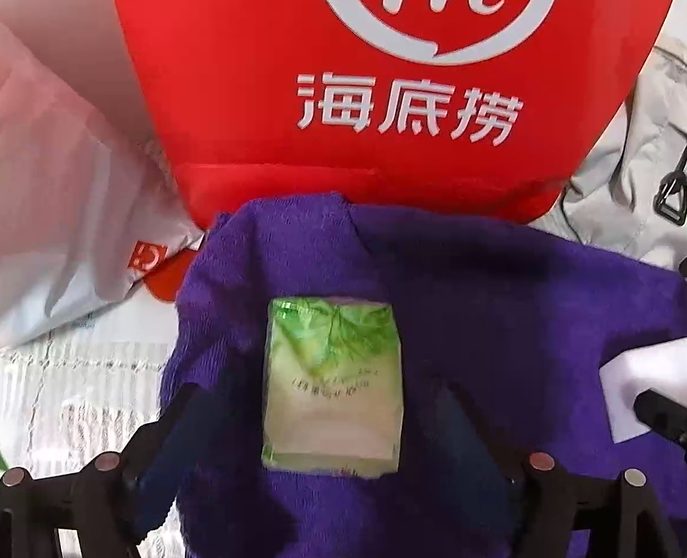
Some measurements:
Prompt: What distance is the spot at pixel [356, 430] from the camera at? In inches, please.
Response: approximately 5 in

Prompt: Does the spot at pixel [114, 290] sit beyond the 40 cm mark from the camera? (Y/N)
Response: N

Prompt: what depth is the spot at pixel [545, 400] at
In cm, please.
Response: approximately 17 cm

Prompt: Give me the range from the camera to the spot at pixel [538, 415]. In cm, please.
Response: approximately 16 cm

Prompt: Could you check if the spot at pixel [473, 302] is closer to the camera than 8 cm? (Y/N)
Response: N

